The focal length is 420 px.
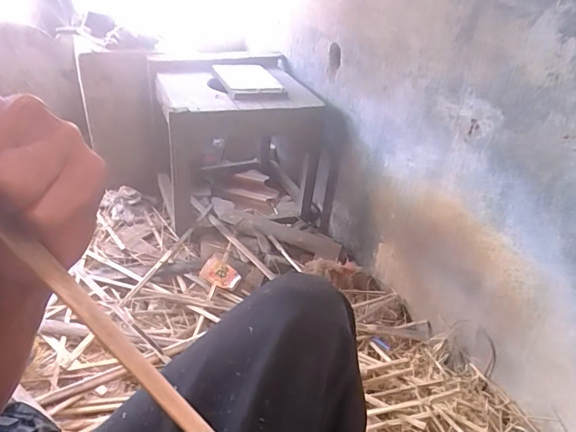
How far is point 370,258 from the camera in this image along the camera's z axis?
1223 millimetres

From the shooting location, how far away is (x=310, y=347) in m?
0.355

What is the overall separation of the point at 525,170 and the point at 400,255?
0.438m

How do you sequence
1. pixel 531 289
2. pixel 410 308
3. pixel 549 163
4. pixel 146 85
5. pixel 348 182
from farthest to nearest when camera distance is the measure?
pixel 146 85 → pixel 348 182 → pixel 410 308 → pixel 531 289 → pixel 549 163

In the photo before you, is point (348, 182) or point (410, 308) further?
point (348, 182)

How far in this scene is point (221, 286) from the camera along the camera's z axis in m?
1.115

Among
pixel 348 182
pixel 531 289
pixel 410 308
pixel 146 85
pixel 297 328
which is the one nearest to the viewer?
pixel 297 328

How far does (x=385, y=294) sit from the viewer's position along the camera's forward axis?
3.676 feet

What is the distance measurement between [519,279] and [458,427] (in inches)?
12.08

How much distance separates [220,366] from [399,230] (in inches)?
31.58

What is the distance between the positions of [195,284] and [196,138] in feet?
1.526

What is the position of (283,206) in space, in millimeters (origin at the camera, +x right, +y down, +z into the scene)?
(-17, -36, 1556)

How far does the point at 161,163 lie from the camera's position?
1.518 m

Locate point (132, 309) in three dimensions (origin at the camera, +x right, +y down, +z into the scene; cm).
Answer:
(-38.8, 23.3, 105.5)

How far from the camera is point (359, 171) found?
121.2 centimetres

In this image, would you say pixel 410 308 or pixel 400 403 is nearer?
pixel 400 403

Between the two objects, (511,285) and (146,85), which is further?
(146,85)

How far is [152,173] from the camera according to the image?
1557 mm

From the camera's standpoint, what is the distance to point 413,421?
2.648ft

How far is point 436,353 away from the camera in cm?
93.9

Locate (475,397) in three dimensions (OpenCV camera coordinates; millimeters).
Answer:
(376, 363, 848)

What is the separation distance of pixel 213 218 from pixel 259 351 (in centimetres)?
106.0

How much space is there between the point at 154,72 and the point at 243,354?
51.85 inches
